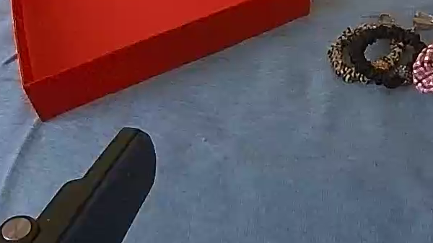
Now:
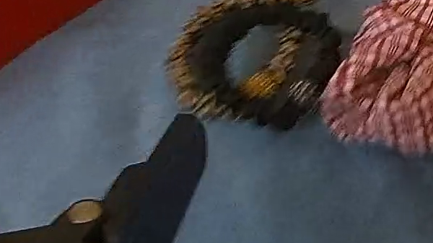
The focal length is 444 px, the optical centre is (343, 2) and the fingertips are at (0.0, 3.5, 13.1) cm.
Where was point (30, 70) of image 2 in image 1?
[234, 56]
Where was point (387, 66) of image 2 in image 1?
out of view
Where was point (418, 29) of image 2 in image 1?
out of view
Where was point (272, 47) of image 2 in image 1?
[388, 49]
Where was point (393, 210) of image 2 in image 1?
out of view
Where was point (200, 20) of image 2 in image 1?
[347, 34]
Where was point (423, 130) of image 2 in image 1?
out of view
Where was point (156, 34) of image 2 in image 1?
[319, 43]
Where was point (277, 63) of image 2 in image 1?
[390, 56]
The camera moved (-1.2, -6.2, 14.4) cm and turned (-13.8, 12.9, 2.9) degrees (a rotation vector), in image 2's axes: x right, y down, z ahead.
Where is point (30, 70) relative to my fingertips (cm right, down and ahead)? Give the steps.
In image 1: (234, 56)
Lens distortion: too large to triangulate
Depth by eye ≈ 15.8 cm
Right of the camera ≈ -13.8 cm
Down from the camera ≈ 3.0 cm
Offset = (right, down, depth) - fingertips = (-13.8, 3.0, 15.8) - (0.0, 3.5, 13.1) = (-13.8, -0.5, 2.7) cm
Between the fingers? no
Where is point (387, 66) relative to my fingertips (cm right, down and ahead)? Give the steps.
In image 1: out of view, so can't triangulate
Depth by eye ≈ 15.5 cm
Right of the camera = (x - centre x) × depth / focal length = (387 - 343) × 15.5 / 444 = 1.5 cm
Down from the camera = (y - centre y) × depth / focal length = (66 - 2) × 15.5 / 444 = 2.2 cm
Offset = (right, down, depth) - fingertips = (1.5, 2.2, 15.5) - (0.0, 3.5, 13.1) = (1.5, -1.3, 2.4) cm
Between the fingers? no
